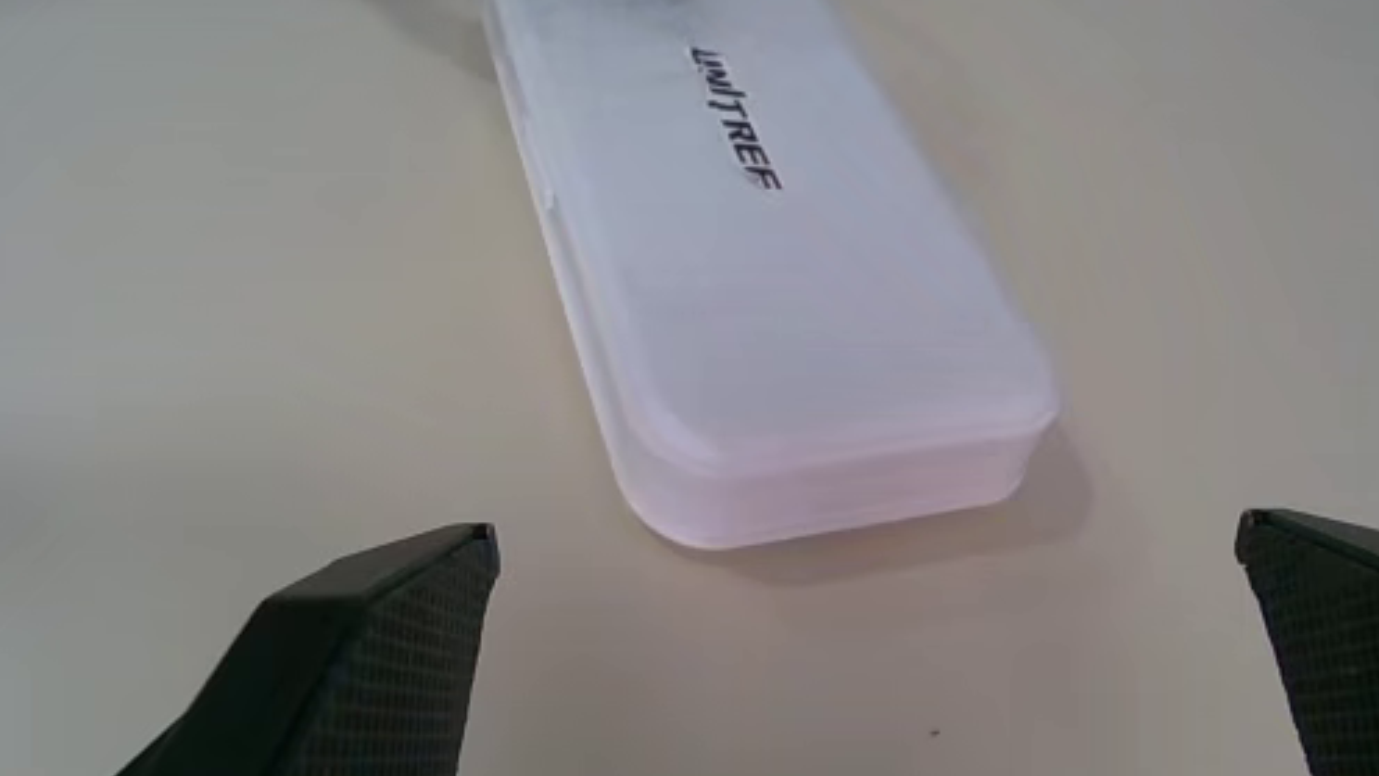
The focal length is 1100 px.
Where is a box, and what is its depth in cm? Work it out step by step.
Position in the image: (752, 221)
Edge pixels: (555, 271), (920, 161)
Size in the image = √((920 - 555)² + (271 - 161)²) = 381 px
Real size ≈ 7.1 cm
Depth = focal length × real size / size in the image = 1100 × 7.1 / 381 = 20.5 cm
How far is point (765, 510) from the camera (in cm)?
16.5
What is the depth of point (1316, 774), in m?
0.090
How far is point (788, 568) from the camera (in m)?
0.182
